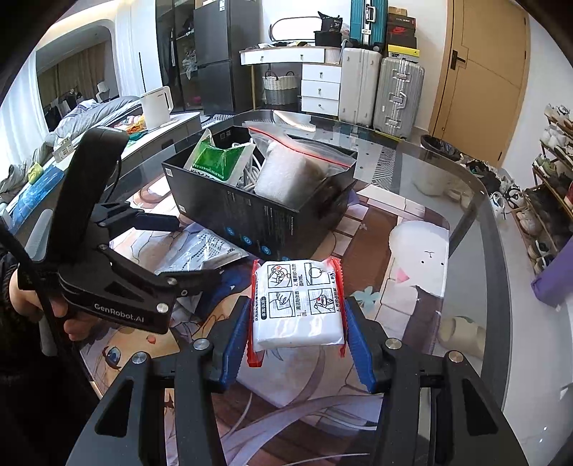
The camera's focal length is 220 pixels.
Give the depth of point [290, 147] relative to the camera. Measure in meters. Format: JSON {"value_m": 0.139}
Point [217, 278] further away than point [197, 127]? Format: JSON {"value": false}
Which of point [409, 421] and point [346, 307] is at the greater distance from the camera? Format: JSON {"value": "point [346, 307]"}
What's the depth to point [280, 302]? Measure in meters. Format: JSON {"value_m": 0.107}
Is point [361, 338] in excess of 0.04 metres from the lens? Format: JSON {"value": true}
Find the distance between point [290, 147] and point [197, 127]. Measure in meters. Format: JSON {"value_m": 1.153}
